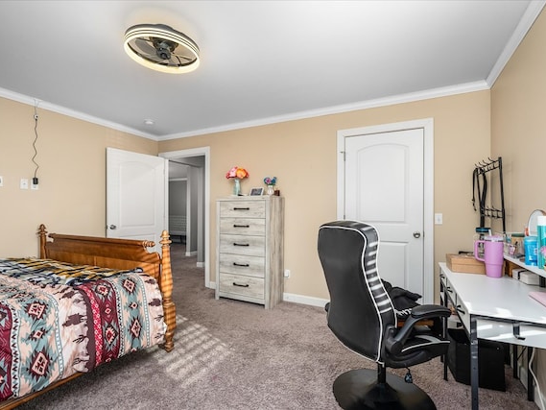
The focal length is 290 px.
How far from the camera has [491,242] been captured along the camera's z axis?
1893mm

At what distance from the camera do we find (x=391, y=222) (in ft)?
10.2

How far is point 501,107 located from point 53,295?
3586mm

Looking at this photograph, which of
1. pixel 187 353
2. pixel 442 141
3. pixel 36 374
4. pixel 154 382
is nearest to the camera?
pixel 36 374

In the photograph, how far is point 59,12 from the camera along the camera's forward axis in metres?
1.78

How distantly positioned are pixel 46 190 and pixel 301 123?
121 inches

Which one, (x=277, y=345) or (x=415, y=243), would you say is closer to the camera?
(x=277, y=345)

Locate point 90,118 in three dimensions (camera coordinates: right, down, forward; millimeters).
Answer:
(-2346, -1111, 3724)

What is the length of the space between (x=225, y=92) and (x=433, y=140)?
2171 millimetres

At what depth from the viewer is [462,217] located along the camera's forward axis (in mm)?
2816

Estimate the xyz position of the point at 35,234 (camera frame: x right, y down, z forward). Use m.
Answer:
(-2.62, 0.33, 3.18)

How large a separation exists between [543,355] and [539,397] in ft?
0.78

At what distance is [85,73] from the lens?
100 inches

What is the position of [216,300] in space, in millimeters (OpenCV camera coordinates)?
(-724, 1215, 3698)

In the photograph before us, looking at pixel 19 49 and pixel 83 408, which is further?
pixel 19 49

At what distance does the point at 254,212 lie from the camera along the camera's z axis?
11.4 feet

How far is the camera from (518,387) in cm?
190

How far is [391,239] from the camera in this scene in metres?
3.10

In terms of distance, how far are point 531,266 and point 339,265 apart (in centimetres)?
103

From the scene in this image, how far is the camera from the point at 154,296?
2.22 meters

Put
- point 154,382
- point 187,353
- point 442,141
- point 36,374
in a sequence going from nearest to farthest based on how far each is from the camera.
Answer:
point 36,374
point 154,382
point 187,353
point 442,141

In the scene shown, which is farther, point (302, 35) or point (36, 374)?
point (302, 35)

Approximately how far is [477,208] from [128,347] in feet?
10.5
